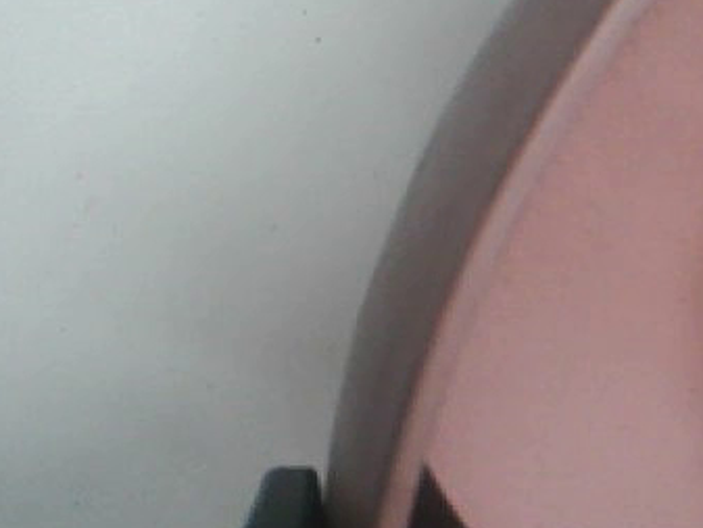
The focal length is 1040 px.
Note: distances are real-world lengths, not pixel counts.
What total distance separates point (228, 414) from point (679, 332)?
0.11 metres

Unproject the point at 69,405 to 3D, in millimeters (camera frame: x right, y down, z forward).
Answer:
(-54, 27, 197)

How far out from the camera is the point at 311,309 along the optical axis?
22.0cm

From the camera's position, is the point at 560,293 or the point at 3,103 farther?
the point at 3,103

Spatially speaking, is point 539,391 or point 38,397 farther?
point 38,397

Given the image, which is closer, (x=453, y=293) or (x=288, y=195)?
(x=453, y=293)

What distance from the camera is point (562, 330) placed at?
11.8 centimetres

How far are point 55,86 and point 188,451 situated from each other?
0.08m

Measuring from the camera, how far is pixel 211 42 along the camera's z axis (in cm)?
20.0

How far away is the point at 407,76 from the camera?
0.734 ft

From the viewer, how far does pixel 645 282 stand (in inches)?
4.80

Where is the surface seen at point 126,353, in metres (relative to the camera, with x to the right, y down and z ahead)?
(-0.044, 0.017, 0.201)

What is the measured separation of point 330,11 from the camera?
212mm

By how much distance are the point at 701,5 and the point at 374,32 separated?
4.38 inches

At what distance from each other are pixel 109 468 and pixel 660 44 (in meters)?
0.14

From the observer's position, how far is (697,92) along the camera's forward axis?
0.12m

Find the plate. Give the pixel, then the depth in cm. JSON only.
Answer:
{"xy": [574, 433], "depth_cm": 12.3}

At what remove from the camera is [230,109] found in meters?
0.20
